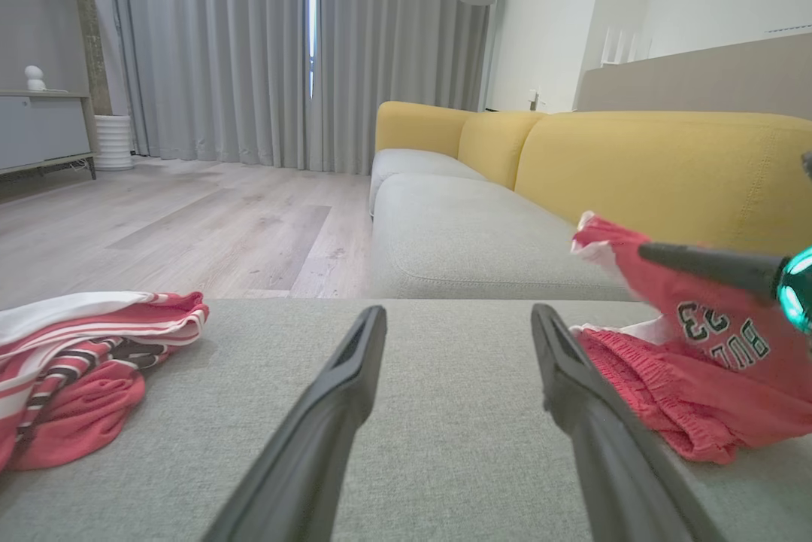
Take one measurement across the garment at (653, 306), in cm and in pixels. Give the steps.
Actual span ≈ 19.8 cm
Edge pixels: (578, 229), (782, 439)
Span in the image = √((782 − 578)² + (439 − 229)²) = 293 px
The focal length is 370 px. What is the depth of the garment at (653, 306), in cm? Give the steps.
Distance = focal length × actual span ÷ span in the image = 370 × 19.8 ÷ 293 = 25.0 cm
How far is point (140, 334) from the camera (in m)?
0.253
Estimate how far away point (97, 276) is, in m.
1.131
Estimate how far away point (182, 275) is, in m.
1.212
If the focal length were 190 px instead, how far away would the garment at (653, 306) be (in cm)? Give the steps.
Distance = focal length × actual span ÷ span in the image = 190 × 19.8 ÷ 293 = 12.8 cm
